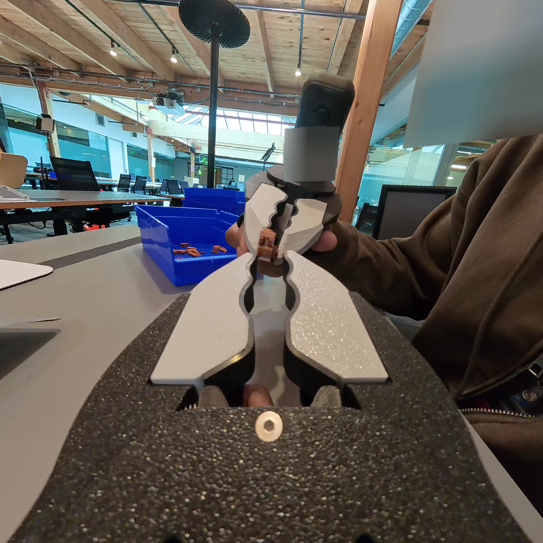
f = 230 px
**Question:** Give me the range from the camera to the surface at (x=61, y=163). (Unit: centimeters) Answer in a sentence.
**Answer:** I'd estimate 249.6 cm.

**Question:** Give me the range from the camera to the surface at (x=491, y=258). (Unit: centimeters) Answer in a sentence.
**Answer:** I'd estimate 22.6 cm.

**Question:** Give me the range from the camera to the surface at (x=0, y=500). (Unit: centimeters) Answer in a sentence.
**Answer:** I'd estimate 11.9 cm.

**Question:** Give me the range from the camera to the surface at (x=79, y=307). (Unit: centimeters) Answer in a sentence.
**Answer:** I'd estimate 29.4 cm.

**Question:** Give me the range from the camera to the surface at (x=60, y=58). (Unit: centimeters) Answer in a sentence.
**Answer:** I'd estimate 478.9 cm.

